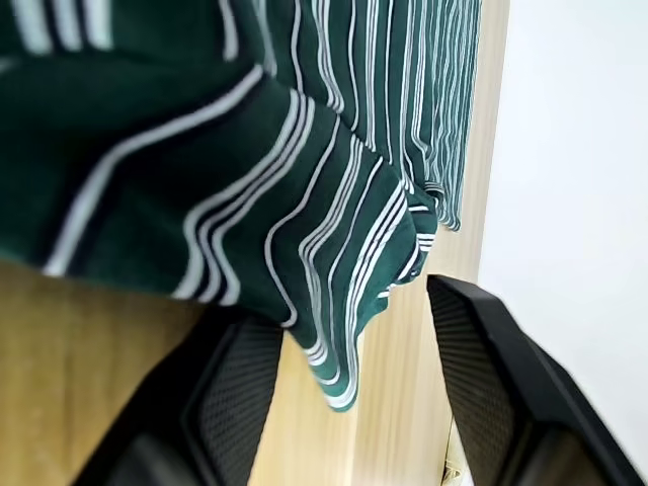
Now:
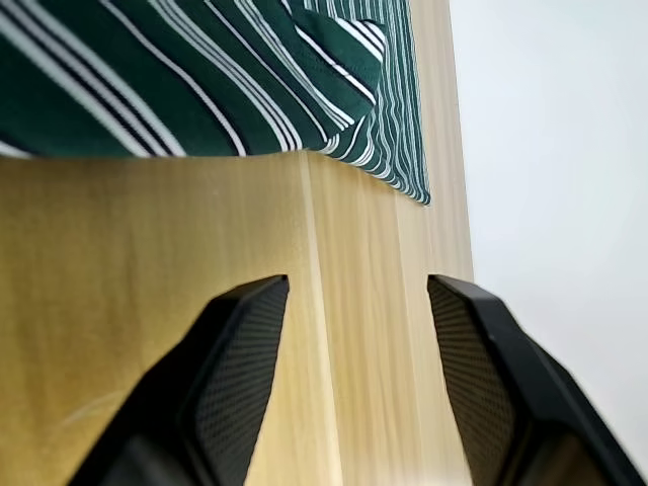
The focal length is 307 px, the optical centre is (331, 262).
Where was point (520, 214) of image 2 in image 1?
[548, 261]
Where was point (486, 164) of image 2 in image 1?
[525, 205]
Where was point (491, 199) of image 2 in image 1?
[522, 241]
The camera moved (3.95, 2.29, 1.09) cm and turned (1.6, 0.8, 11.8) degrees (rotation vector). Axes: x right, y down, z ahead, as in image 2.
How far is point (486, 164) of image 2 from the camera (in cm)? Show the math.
In image 1: (525, 205)
Lens distortion: small
With the camera's turn undone = (525, 205) rotated by (-1.6, -0.8, -11.8) degrees = (503, 177)
Shift in x = 503 − 486 = 17 px
Pixels from centre = 503 − 331 = 172 px
Depth = (focal length × move right − pixels from centre × move ahead) ÷ shift = (307 × 3.95 − 172 × 1.09) ÷ 17 = (1212.65 − 187.48) ÷ 17 = 1025.17 ÷ 17 = 60.3 cm
